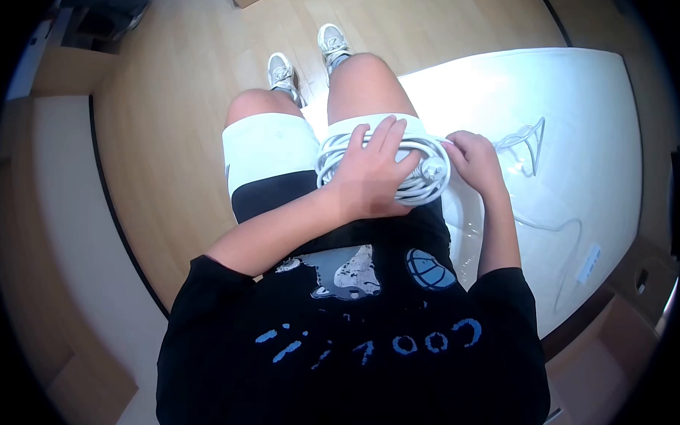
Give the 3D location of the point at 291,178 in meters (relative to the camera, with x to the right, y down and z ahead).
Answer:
(-0.085, -0.059, 0.394)

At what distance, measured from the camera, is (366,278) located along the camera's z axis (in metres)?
0.301

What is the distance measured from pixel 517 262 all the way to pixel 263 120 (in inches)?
19.79

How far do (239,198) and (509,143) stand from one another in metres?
0.522

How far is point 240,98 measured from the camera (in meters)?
0.355

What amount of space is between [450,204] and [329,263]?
33.6cm

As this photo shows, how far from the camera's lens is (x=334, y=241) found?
1.168 ft

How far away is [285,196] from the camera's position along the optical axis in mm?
416

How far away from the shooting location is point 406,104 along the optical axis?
14.02 inches

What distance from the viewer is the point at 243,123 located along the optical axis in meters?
0.345

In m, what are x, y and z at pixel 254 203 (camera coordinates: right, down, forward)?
(-0.161, -0.016, 0.411)

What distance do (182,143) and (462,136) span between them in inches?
47.51

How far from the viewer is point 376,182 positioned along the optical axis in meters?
0.299

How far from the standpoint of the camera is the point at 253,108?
1.141ft

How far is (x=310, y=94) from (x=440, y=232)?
784mm

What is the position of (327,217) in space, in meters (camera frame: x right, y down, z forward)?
(-0.016, 0.006, 0.297)

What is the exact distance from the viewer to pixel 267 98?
0.360 metres

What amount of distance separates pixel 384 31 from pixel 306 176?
34.06 inches
